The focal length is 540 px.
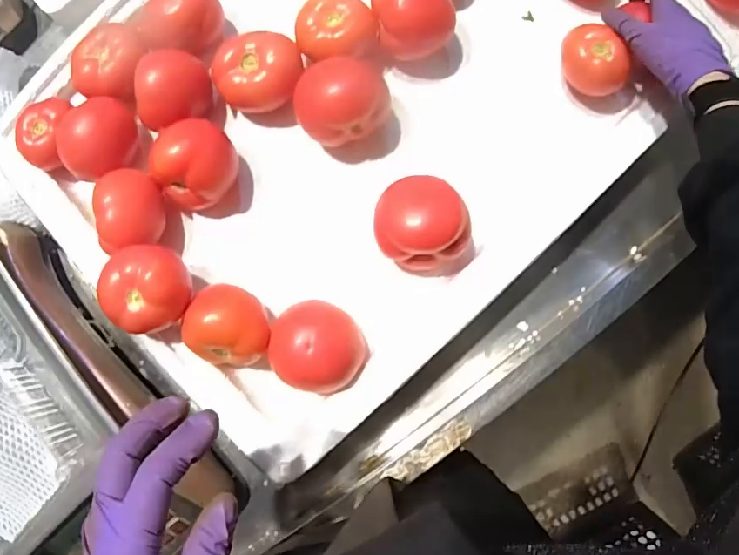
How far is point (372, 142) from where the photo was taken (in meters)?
0.44

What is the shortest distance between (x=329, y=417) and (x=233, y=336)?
10.2cm

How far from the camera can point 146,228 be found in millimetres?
397

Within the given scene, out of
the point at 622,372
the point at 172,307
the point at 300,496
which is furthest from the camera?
the point at 622,372

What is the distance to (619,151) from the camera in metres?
0.41

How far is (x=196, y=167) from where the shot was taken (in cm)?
38.3

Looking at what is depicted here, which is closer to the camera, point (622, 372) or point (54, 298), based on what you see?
point (54, 298)

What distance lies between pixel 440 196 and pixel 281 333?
0.508 feet

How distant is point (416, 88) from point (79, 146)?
0.941 ft

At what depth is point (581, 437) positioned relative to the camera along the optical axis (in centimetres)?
119.6

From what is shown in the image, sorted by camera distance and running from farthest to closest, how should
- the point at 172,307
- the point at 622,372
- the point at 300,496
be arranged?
the point at 622,372 > the point at 300,496 > the point at 172,307

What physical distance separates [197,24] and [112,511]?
368mm

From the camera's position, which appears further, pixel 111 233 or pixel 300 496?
pixel 300 496

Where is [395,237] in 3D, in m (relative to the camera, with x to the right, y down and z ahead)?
(0.018, -0.029, 0.382)

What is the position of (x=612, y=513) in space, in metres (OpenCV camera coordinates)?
(0.643, 0.590, 1.192)

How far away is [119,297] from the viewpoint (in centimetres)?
36.3

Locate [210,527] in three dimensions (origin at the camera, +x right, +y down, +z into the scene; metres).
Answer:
(-0.081, 0.124, 0.240)

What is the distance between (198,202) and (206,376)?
141 millimetres

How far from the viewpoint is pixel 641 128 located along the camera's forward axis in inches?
16.31

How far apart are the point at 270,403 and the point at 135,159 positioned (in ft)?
0.81

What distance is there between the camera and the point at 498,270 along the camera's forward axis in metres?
0.42

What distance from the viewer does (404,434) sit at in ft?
1.51
